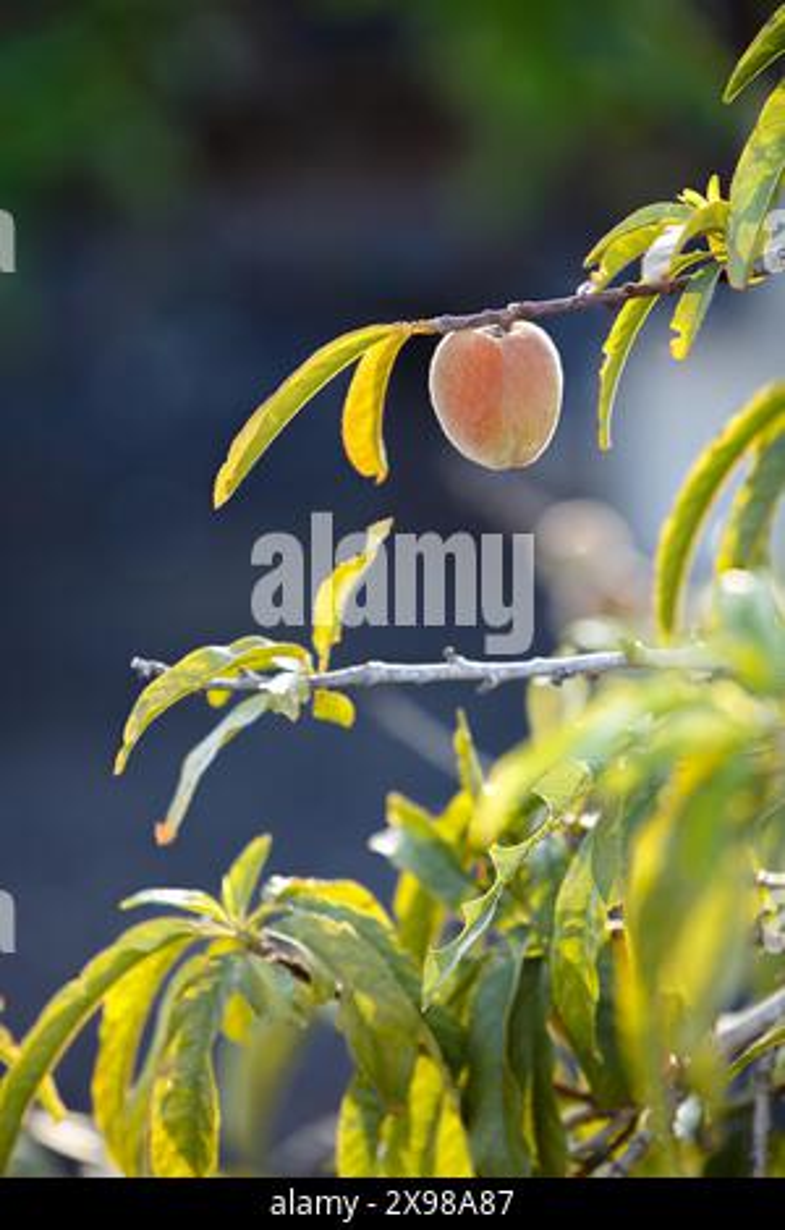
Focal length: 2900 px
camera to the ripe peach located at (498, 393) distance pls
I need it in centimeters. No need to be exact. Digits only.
110

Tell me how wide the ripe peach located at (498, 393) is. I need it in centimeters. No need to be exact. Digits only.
5

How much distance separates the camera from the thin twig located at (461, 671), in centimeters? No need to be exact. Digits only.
111

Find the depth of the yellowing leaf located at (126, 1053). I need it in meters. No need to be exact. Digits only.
1.27

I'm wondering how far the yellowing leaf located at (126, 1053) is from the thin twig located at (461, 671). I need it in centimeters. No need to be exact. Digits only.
28

